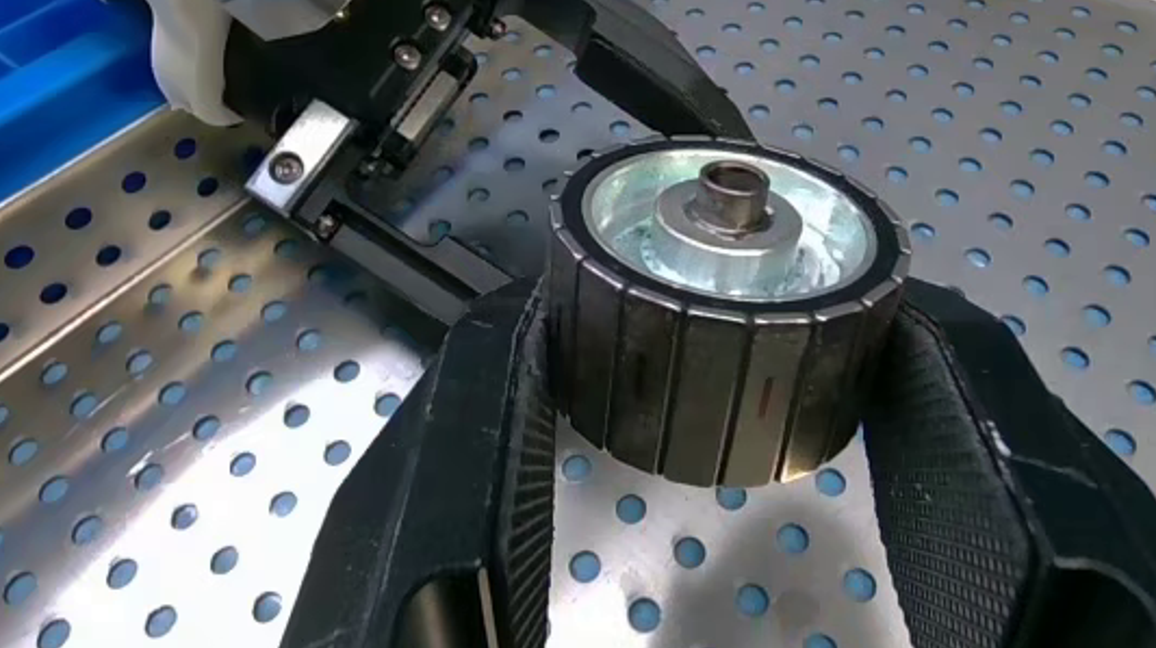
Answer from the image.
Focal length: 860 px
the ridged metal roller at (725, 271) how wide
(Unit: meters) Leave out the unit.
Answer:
0.033
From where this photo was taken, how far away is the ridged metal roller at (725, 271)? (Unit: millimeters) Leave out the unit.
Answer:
79
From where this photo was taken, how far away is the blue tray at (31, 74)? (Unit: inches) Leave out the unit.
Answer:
7.6
